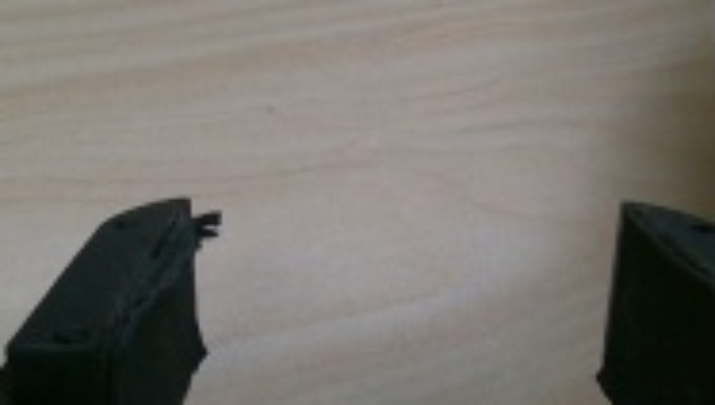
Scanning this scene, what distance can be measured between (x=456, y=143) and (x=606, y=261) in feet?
0.113

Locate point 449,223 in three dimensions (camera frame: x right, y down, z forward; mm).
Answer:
(16, 4, 146)

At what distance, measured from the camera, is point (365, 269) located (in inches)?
5.44

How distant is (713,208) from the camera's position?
0.156 meters

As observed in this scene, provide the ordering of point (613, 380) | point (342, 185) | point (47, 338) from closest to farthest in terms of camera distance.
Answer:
point (47, 338) → point (613, 380) → point (342, 185)

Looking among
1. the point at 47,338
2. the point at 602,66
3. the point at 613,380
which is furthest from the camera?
the point at 602,66

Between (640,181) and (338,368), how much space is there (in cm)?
7.0

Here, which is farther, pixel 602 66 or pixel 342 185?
pixel 602 66

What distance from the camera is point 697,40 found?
183 millimetres

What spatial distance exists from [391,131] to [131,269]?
0.268ft

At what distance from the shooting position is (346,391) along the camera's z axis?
126mm

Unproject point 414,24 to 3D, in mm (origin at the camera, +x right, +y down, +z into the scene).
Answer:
(12, -37, 173)

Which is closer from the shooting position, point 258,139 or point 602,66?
point 258,139

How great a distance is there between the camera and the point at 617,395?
98mm

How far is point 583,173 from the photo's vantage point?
15.6 cm

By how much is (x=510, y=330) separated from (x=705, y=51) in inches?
3.39

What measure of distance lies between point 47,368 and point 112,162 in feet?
0.263

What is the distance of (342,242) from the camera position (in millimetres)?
141

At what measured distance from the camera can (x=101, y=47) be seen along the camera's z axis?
159 millimetres

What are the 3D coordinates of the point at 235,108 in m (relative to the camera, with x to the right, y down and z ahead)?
(-0.023, -0.017, 0.154)

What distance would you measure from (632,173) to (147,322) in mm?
109

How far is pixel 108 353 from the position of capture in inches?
2.73

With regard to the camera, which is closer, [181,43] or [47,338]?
[47,338]
